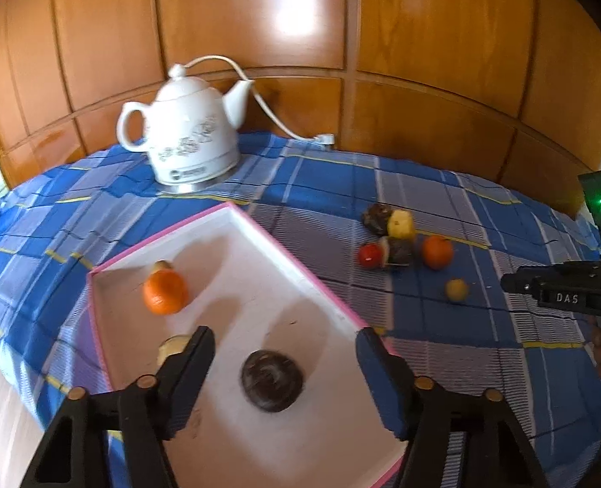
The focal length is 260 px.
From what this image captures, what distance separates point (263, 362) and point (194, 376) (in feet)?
0.29

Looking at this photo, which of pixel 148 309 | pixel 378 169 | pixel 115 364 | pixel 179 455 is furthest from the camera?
pixel 378 169

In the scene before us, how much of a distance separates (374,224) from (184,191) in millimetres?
281

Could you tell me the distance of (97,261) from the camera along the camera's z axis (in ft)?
0.85

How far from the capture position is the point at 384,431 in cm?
14.4

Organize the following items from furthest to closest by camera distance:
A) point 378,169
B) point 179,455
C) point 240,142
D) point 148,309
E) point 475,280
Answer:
point 240,142 → point 378,169 → point 475,280 → point 148,309 → point 179,455

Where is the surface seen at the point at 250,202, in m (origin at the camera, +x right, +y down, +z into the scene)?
(-0.067, -0.056, 0.340)

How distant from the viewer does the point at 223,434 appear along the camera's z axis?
14.0cm

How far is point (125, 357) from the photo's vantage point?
0.571 feet

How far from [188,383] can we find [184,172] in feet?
1.13

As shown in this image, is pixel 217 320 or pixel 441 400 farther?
pixel 217 320

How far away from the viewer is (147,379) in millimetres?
63

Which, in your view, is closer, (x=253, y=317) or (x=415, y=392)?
(x=415, y=392)

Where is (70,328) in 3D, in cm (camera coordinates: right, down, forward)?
(-23.7, 8.3, 17.7)

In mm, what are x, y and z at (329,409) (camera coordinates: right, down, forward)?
(23, 119, 158)

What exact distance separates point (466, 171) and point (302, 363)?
0.53 meters

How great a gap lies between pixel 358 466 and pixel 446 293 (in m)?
0.20

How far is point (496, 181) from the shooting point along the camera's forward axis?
1.532 ft

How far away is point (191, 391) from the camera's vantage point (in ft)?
0.24

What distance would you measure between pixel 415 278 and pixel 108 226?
1.354 ft

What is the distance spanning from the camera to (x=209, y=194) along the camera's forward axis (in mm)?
356

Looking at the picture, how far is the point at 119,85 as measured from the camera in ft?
1.39

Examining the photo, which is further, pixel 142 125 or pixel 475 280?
pixel 142 125
